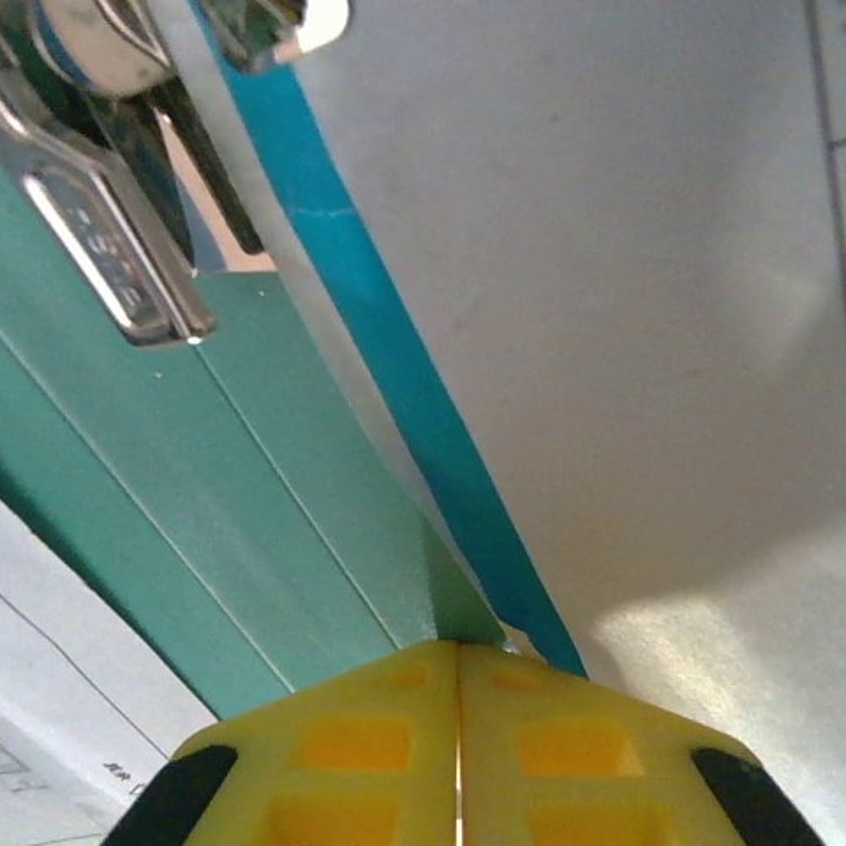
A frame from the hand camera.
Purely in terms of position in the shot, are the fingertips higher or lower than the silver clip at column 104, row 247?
Lower.

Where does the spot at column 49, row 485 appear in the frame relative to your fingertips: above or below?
Above.

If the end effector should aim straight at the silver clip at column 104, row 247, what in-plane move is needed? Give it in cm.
Left: 2.8 cm; up: 6.0 cm.

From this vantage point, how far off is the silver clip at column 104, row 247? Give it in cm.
Around 5.3 cm.

